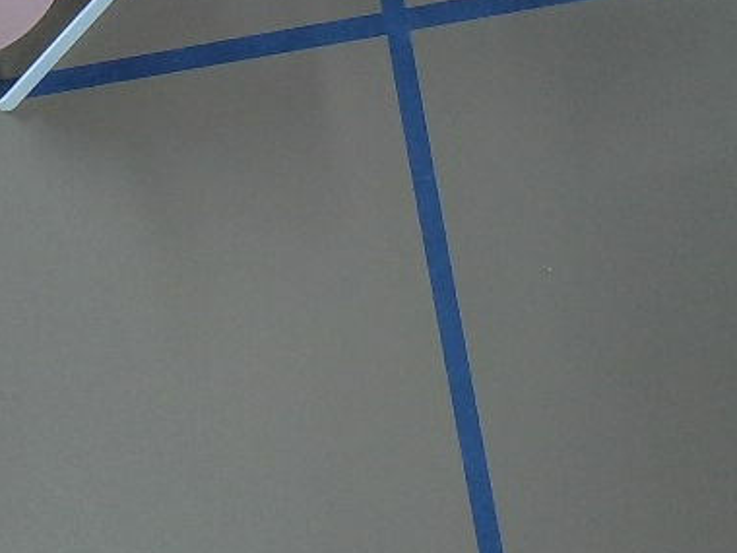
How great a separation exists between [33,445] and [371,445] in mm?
142

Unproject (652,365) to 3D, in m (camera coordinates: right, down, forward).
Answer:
(0.119, 0.037, 0.388)

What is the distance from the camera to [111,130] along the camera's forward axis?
376 mm

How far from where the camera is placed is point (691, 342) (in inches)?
15.32

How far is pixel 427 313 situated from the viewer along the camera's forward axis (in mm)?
383

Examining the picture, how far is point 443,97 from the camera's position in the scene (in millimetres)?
384

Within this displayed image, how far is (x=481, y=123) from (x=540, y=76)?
3.2cm

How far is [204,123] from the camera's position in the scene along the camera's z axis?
378mm

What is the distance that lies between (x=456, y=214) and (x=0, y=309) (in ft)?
0.65

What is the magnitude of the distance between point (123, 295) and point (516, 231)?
0.17 m

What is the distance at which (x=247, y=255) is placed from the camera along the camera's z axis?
37.9cm

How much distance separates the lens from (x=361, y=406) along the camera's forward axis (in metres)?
0.38

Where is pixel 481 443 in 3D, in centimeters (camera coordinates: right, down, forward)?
(4.7, 7.0, 38.4)

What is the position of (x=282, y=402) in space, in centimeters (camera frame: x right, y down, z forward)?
(-3.6, 5.3, 37.9)

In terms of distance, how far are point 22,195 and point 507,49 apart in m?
0.21

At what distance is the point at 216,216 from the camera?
0.38 metres

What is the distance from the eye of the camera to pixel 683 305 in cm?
38.9

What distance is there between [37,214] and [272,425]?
0.13 meters
